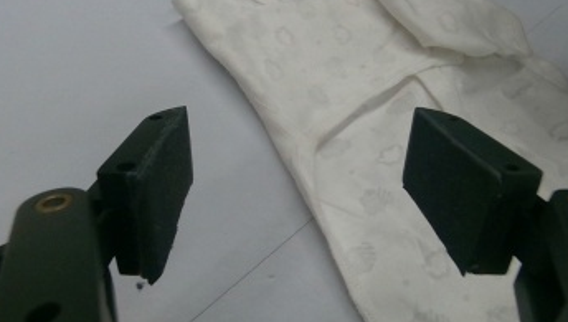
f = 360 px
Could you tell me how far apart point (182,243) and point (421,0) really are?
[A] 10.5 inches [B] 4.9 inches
[A]
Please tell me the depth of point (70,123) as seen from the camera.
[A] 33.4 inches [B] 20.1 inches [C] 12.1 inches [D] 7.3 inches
[D]
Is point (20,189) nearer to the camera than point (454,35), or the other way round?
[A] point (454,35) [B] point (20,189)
[B]
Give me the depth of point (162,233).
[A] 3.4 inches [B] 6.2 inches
[A]
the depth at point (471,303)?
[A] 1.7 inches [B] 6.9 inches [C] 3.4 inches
[B]
